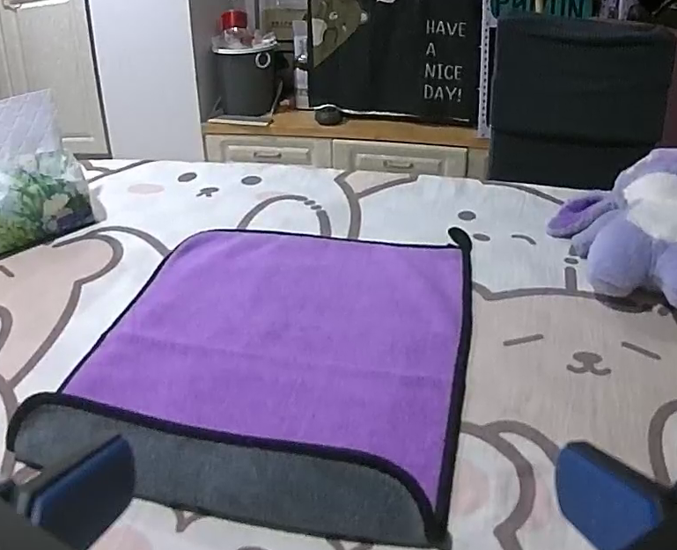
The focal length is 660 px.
Input: Which is the far one, the spot at pixel <193, 175> or the spot at pixel <502, 93>?
Output: the spot at pixel <502, 93>
Input: Tell me the distance from the viewpoint to the spot at pixel <573, 288>.
Output: 59.1 centimeters
Input: Say how far the spot at pixel <502, 93> is from the spot at pixel <573, 288>.
Output: 82.2 centimeters
Input: The spot at pixel <241, 72> is how far from the camera?
Output: 238.8 centimeters
Input: Please report how much more distance separates the camera from the spot at pixel <86, 106> than from the spot at pixel <547, 245>.
Output: 189.0 centimeters
Input: Camera distance of the spot at pixel <486, 501>?
Output: 39.3 centimeters
